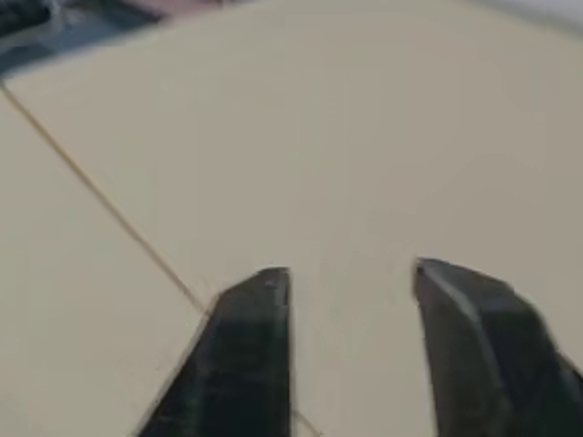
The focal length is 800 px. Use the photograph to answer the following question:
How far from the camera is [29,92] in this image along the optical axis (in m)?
0.653

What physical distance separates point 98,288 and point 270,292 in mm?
359

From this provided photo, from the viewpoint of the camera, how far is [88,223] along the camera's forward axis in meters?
0.481

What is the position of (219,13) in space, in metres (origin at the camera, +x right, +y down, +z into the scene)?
(-0.070, -0.198, 0.762)

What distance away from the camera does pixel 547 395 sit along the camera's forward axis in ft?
0.221

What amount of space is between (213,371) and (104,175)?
1.553 ft

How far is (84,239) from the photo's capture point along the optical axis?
0.469m

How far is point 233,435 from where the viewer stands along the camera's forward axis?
0.064m

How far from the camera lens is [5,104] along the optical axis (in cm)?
63.7

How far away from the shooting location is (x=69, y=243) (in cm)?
46.6

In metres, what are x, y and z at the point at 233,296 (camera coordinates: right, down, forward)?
(-0.006, 0.008, 0.086)

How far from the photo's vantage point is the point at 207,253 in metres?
0.446

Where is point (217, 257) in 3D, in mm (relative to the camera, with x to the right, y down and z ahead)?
(-41, 22, 441)

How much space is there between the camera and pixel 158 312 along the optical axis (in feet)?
1.335
